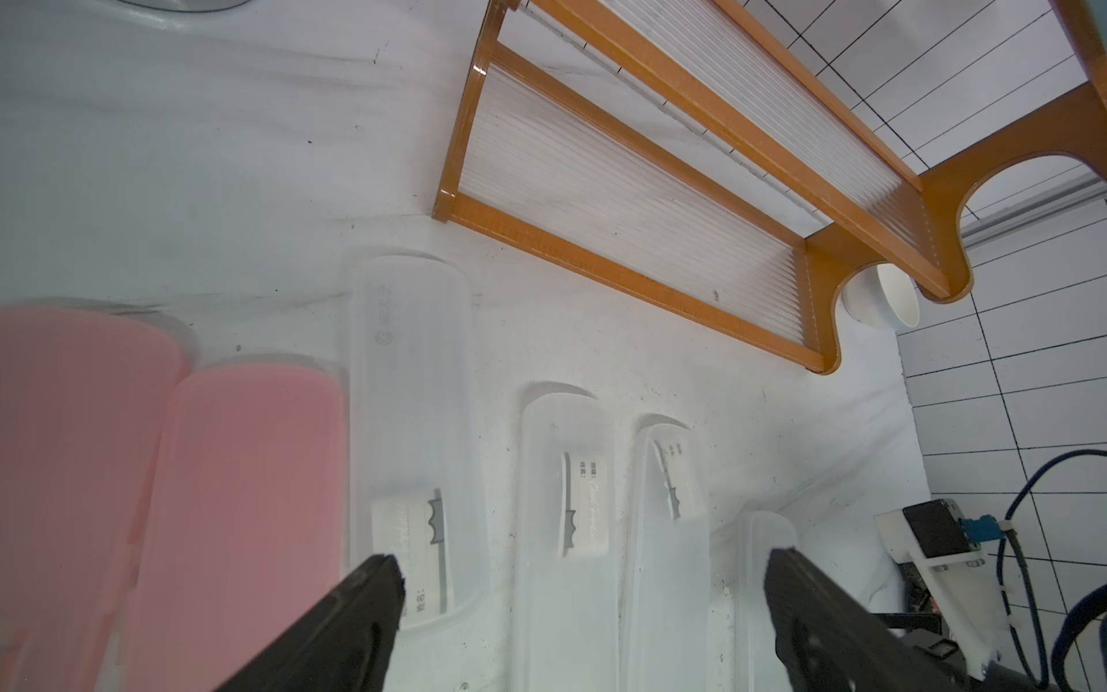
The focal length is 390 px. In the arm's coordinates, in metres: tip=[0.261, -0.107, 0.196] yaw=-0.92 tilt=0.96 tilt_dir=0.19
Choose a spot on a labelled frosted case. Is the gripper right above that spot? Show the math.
Labelled frosted case: pixel (417, 488)
Spot straight below the gripper: (415, 527)
Gap right in the picture ≈ -0.001 m
Gap up in the picture ≈ 0.021 m
Picture right, in the arm's axes = (cos(yaw), sin(yaw)) = (cos(-0.92), sin(-0.92)) = (0.606, -0.796)
Picture up, in the arm's axes = (-sin(yaw), cos(yaw)) = (0.796, 0.606)
Move = gap right · picture right + gap up · picture up = -0.001 · (0.606, -0.796) + 0.021 · (0.796, 0.606) = (0.016, 0.014) m
New position = tip + move = (0.261, -0.107) + (0.016, 0.014) = (0.277, -0.093) m
Distance to move = √(0.016² + 0.014²) = 0.021 m
Lined up (within 0.02 m)? 0.021 ≥ 0.02, so no
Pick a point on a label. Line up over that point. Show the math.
Label: pixel (586, 510)
Spot straight below the gripper: (415, 527)
Gap right in the picture ≈ 0.125 m
Gap up in the picture ≈ 0.007 m
Picture right, in the arm's axes = (cos(yaw), sin(yaw)) = (cos(-0.92), sin(-0.92)) = (0.606, -0.796)
Picture up, in the arm's axes = (-sin(yaw), cos(yaw)) = (0.796, 0.606)
Move = gap right · picture right + gap up · picture up = 0.125 · (0.606, -0.796) + 0.007 · (0.796, 0.606) = (0.081, -0.095) m
New position = tip + move = (0.261, -0.107) + (0.081, -0.095) = (0.342, -0.202) m
Distance to move = √(0.081² + (-0.095)²) = 0.125 m
Lined up before the move (within 0.02 m)? 0.125 ≥ 0.02, so no
